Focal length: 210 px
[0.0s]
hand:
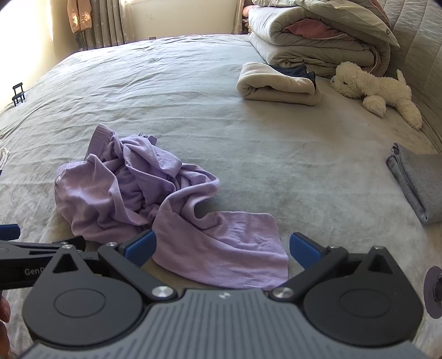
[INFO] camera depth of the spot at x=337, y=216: 0.227 metres.
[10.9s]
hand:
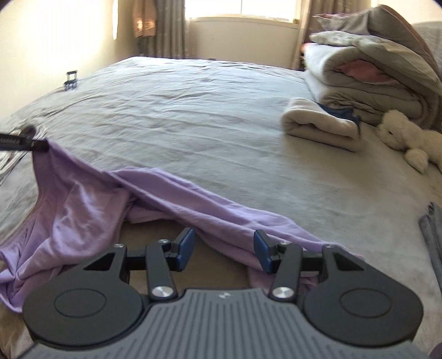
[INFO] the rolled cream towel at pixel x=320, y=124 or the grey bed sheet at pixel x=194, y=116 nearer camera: The rolled cream towel.
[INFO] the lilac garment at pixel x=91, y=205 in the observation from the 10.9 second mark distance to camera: 0.196 metres.
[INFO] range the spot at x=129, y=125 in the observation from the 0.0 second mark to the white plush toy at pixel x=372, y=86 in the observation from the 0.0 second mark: 0.617 metres.
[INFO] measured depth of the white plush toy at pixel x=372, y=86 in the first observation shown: 0.408 metres.
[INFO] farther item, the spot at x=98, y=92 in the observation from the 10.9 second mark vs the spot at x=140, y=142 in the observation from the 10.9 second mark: The spot at x=98, y=92 in the observation from the 10.9 second mark.
